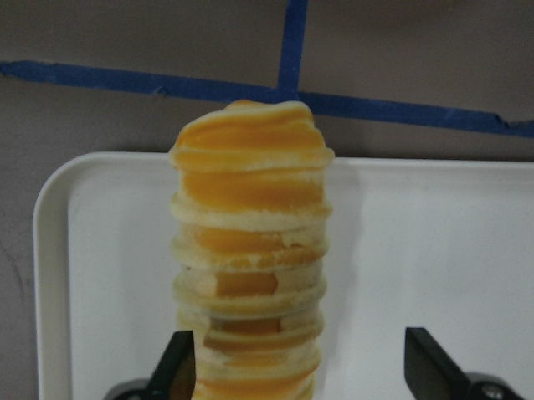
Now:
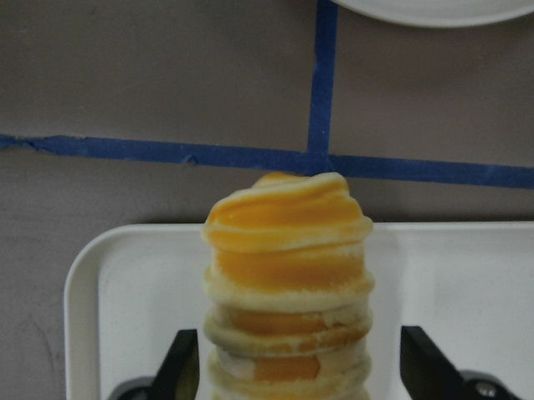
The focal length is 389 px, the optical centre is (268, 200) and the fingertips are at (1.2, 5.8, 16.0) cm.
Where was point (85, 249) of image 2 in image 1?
[54, 175]
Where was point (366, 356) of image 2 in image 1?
[322, 278]
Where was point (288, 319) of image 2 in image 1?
[249, 238]
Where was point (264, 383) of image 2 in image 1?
[225, 298]
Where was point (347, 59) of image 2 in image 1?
out of view
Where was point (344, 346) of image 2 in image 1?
[300, 265]
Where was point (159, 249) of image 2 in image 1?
[128, 178]
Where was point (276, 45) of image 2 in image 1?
out of view
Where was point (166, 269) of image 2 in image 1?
[135, 198]
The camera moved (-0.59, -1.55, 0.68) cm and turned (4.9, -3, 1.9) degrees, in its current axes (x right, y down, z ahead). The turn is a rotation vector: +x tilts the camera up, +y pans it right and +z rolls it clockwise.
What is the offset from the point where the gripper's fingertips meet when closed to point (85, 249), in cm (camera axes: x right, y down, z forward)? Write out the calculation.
Same point in image 1: (54, 175)
Lens distortion: small
Without the rotation = (54, 175) rotated by (-4.9, 3, -1.9) degrees = (80, 215)
Shift in y = 215 - 249 = -34 px
Pixels from centre = 215 - 200 = 15 px
Depth = (focal length * move down - pixels from centre * move ahead) / shift = (389 * (-1.55) - 15 * 0.68) / (-34) = (-602.95 - 10.2) / (-34) = -613.15 / (-34) = 18.0 cm
Right of the camera = (x - centre x) * depth / focal length = (85 - 268) * 18.0 / 389 = -8.5 cm
Down from the camera = (y - centre y) * depth / focal length = (249 - 200) * 18.0 / 389 = 2.3 cm
Offset = (right, down, depth) - fingertips = (-8.5, 2.3, 18.0) - (1.2, 5.8, 16.0) = (-9.7, -3.5, 2.0) cm
Between the fingers? no
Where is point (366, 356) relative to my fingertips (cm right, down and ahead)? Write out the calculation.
Same point in image 1: (322, 278)
Lens distortion: small
Without the rotation = (322, 278) rotated by (-4.9, 3, -1.9) degrees = (348, 312)
Shift in y = 312 - 356 = -44 px
Pixels from centre = 312 - 200 = 112 px
Depth = (focal length * move down - pixels from centre * move ahead) / shift = (389 * (-1.55) - 112 * 0.68) / (-44) = (-602.95 - 76.16) / (-44) = -679.11 / (-44) = 15.4 cm
Right of the camera = (x - centre x) * depth / focal length = (366 - 268) * 15.4 / 389 = 3.9 cm
Down from the camera = (y - centre y) * depth / focal length = (356 - 200) * 15.4 / 389 = 6.2 cm
Offset = (right, down, depth) - fingertips = (3.9, 6.2, 15.4) - (1.2, 5.8, 16.0) = (2.7, 0.4, -0.6) cm
Between the fingers? maybe
